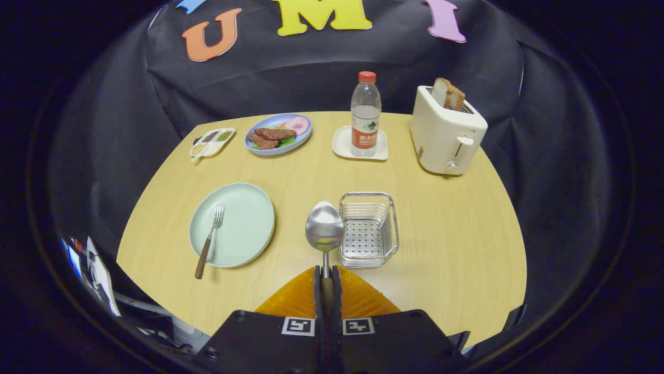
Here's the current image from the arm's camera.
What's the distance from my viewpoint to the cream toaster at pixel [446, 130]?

11.2 inches

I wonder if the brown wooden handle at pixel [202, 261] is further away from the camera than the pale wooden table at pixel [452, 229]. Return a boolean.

false

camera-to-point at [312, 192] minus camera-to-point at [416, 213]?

2.2 inches

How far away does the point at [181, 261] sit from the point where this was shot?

10.7 inches

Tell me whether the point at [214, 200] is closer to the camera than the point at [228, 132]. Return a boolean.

true

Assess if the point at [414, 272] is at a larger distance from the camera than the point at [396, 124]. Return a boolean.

false

